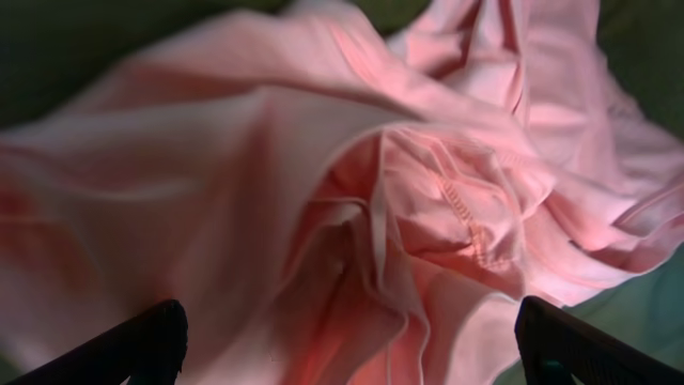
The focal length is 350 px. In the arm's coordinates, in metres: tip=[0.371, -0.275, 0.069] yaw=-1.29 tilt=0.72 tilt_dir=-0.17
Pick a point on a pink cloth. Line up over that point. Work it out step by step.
Pink cloth: at (357, 265)
Spot straight below the gripper: (307, 299)
Gap right in the picture ≈ 0.017 m
Gap up in the picture ≈ 0.013 m
Picture right, in the arm's axes = (cos(yaw), sin(yaw)) = (cos(-1.29), sin(-1.29)) = (0.277, -0.961)
Picture up, in the arm's axes = (-sin(yaw), cos(yaw)) = (0.961, 0.277)
Move = gap right * picture right + gap up * picture up = 0.017 * (0.277, -0.961) + 0.013 * (0.961, 0.277) = (0.017, -0.013) m
Target = tip + move = (0.371, -0.275) + (0.017, -0.013) = (0.388, -0.288) m
Length of the move = sqrt(0.017^2 + (-0.013)^2) = 0.021 m
Lined up already (within 0.02 m)? 0.021 >= 0.02, so no
